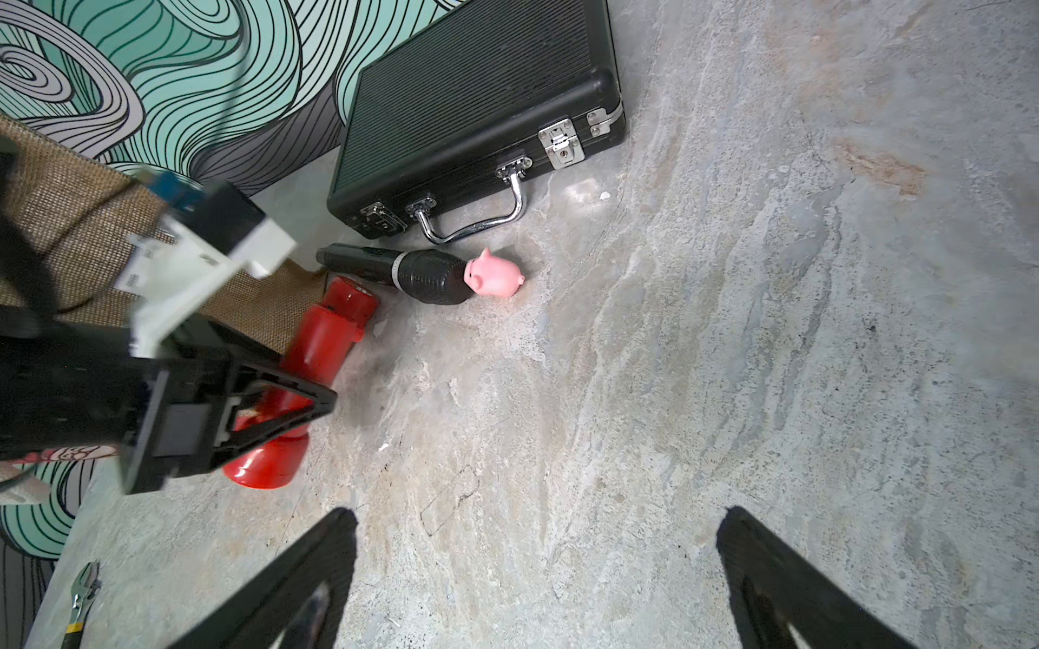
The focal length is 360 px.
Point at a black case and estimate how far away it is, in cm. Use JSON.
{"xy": [499, 84], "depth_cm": 31.6}
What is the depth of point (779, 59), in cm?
27.7
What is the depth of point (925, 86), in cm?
22.7
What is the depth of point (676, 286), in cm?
25.1
